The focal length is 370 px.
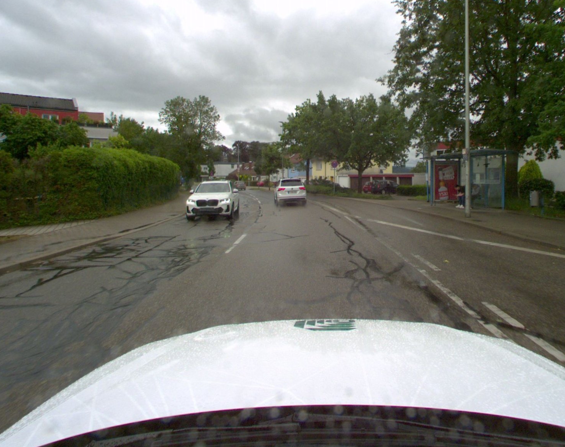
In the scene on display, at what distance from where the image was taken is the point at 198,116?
48055 millimetres

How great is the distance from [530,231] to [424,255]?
366 cm

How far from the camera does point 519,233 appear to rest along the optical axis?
27.7 feet

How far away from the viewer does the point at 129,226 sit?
1452cm

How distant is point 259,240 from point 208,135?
132ft

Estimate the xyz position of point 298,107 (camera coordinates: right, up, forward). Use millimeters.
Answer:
(2088, 13728, 43265)

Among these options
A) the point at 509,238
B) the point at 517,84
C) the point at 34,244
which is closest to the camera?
the point at 509,238

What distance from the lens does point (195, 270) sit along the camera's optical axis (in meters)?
6.86

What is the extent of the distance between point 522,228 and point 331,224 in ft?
18.3

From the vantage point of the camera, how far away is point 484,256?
672cm

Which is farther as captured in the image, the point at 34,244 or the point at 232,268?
the point at 34,244

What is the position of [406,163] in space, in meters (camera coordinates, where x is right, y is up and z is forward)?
(12.46, 5.87, 35.61)

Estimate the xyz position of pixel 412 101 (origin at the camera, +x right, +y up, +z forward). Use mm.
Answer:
(6199, 5684, 16653)

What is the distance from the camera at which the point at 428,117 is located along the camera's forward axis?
16683mm

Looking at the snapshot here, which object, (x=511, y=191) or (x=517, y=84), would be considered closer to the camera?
(x=517, y=84)

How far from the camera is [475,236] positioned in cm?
876

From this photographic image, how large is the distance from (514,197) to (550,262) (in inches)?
491

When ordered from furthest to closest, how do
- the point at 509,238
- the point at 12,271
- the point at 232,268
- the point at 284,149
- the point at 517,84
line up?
1. the point at 284,149
2. the point at 517,84
3. the point at 509,238
4. the point at 12,271
5. the point at 232,268

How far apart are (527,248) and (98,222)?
46.8ft

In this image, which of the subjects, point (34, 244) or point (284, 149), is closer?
point (34, 244)

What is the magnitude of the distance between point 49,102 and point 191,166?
671 inches

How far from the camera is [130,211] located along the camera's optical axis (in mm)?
19240

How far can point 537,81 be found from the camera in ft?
33.2
